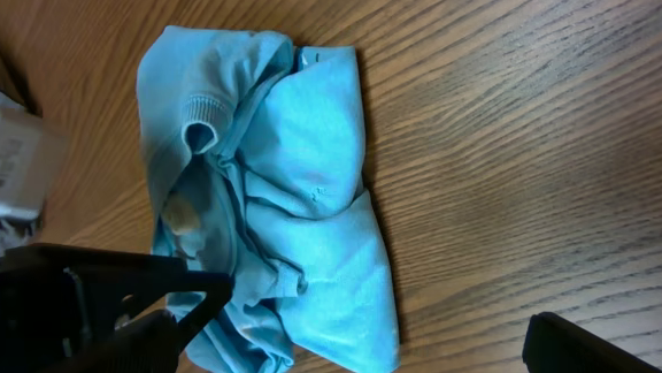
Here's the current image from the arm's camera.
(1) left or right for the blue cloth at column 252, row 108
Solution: left
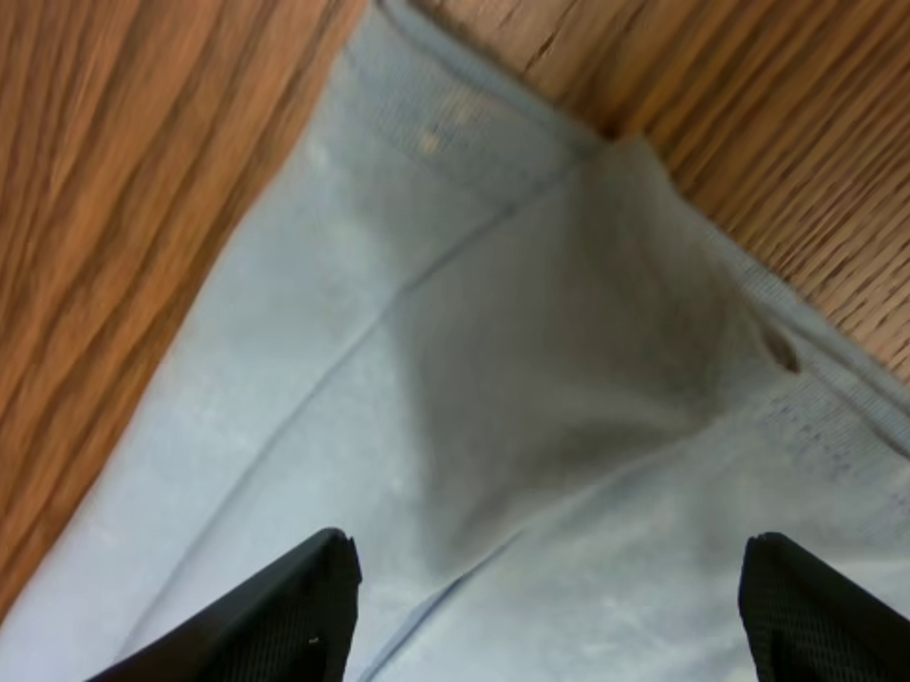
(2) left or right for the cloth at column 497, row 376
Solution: left
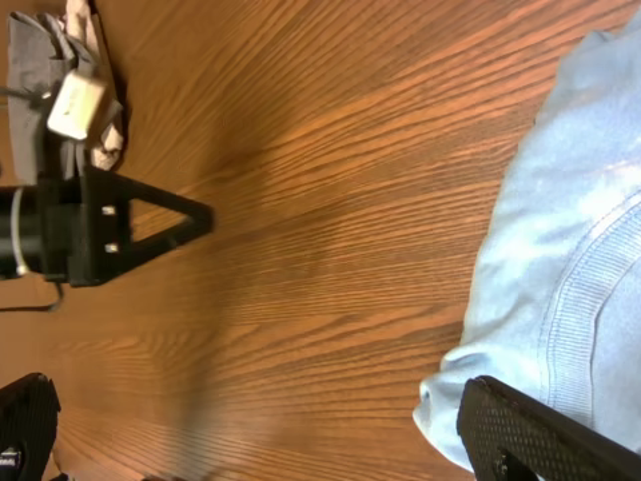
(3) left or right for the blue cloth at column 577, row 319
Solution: right
